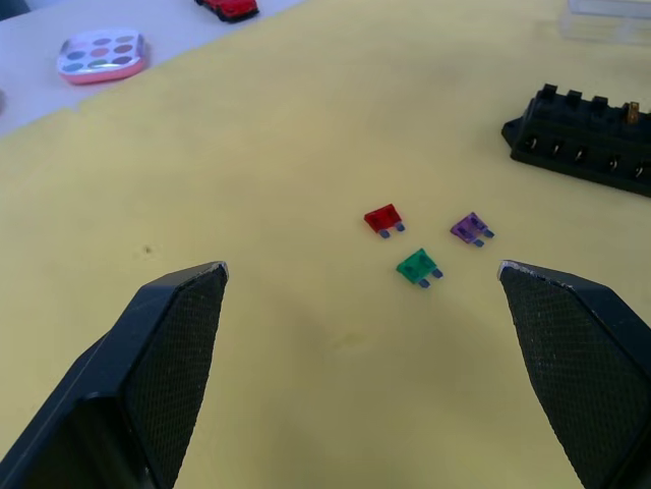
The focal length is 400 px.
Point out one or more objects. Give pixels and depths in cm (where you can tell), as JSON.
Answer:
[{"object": "black fuse box", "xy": [581, 143], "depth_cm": 24.2}, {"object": "faint clear cover", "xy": [607, 19]}, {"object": "green fuse", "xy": [418, 266], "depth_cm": 21.0}, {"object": "red fuse", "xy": [385, 218], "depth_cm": 23.0}, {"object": "purple fuse", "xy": [470, 226], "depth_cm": 22.5}]

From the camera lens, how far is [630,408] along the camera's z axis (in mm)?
60

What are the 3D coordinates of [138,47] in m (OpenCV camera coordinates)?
(-0.184, -0.196, 0.392)

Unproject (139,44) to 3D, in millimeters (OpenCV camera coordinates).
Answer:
(-185, -201, 397)

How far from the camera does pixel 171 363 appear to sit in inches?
2.68

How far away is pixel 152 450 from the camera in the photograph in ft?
0.20

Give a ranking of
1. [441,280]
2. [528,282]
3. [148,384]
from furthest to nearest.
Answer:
[441,280]
[528,282]
[148,384]

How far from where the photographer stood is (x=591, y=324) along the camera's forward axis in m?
0.07

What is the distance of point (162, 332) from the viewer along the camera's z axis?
66 millimetres

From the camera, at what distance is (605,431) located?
0.07 m

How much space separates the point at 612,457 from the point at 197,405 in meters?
0.07

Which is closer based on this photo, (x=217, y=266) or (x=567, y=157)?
(x=217, y=266)

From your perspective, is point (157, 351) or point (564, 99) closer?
point (157, 351)

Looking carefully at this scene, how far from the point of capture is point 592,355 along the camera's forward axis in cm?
6.8

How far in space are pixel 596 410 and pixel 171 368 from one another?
72 mm

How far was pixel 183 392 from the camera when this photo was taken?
7.3 centimetres

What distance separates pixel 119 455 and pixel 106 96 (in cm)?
34.3

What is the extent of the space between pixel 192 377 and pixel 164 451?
14 millimetres
